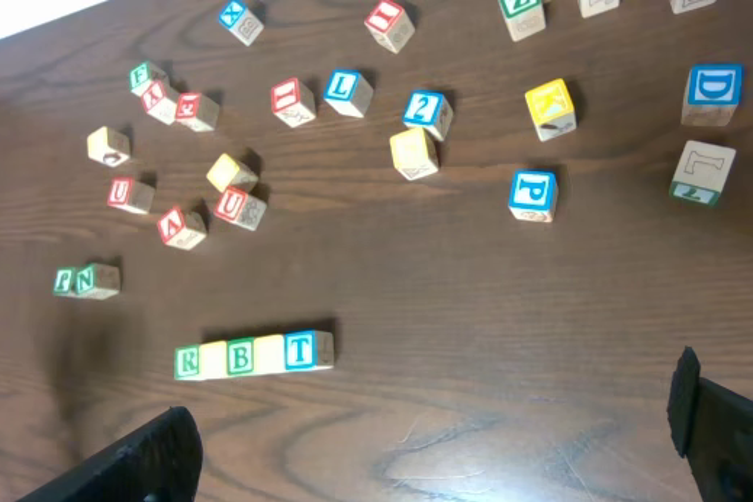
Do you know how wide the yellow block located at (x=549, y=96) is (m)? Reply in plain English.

The true width of the yellow block located at (x=549, y=96) is 0.029 m.

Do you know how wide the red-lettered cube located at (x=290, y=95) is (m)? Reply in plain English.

The true width of the red-lettered cube located at (x=290, y=95) is 0.041 m.

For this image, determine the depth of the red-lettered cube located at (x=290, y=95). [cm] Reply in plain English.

Along the camera's viewing axis, the red-lettered cube located at (x=290, y=95) is 44.5 cm out.

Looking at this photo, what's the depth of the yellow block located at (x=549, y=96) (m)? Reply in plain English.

From where the picture was taken, the yellow block located at (x=549, y=96) is about 0.354 m away.

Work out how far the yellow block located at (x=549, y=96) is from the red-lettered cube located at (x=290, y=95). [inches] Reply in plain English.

The yellow block located at (x=549, y=96) and the red-lettered cube located at (x=290, y=95) sit about 9.5 in from each other.

